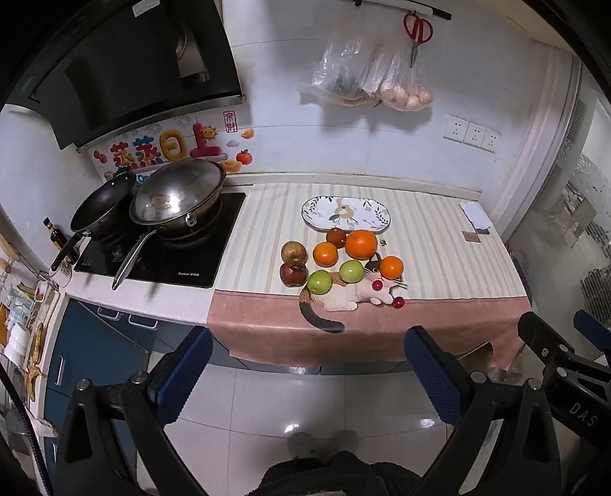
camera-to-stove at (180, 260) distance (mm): 622
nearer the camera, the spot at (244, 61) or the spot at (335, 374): spot at (244, 61)
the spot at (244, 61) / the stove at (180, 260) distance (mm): 631
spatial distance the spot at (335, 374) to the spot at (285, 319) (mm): 788
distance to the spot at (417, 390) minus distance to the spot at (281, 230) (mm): 336
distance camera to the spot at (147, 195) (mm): 521
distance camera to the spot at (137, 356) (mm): 989
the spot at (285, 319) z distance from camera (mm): 518
